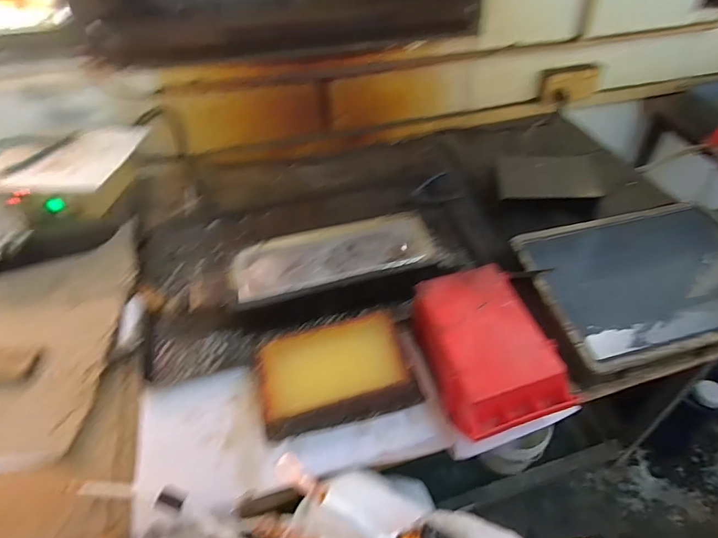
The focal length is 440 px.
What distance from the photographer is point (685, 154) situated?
1.189 m

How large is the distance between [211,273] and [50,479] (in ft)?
1.116

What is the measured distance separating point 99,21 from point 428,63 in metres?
0.717

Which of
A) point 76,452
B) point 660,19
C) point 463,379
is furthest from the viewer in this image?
point 660,19

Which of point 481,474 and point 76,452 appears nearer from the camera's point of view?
point 76,452

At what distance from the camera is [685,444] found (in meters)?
1.307

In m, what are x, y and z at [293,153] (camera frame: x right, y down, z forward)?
(-0.158, -0.297, 1.137)

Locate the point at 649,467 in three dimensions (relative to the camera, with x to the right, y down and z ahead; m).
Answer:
(0.911, 0.617, 1.293)

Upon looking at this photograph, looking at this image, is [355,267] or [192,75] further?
[192,75]

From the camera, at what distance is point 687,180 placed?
3.977 feet

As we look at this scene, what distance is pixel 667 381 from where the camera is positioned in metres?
1.148

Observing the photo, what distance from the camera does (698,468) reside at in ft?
4.191

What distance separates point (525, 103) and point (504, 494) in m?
1.123

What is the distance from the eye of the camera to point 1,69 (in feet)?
3.153

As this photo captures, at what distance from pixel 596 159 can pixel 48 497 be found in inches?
48.07

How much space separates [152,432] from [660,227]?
991 millimetres

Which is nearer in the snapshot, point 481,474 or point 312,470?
point 312,470

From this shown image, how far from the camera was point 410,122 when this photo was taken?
4.108 ft

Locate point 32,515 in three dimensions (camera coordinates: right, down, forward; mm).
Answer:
(-403, 308, 623)

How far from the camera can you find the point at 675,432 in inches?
51.81

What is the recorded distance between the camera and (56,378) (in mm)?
767

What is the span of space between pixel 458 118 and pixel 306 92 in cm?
44.3

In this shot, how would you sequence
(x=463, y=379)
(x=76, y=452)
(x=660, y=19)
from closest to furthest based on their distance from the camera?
(x=463, y=379)
(x=76, y=452)
(x=660, y=19)
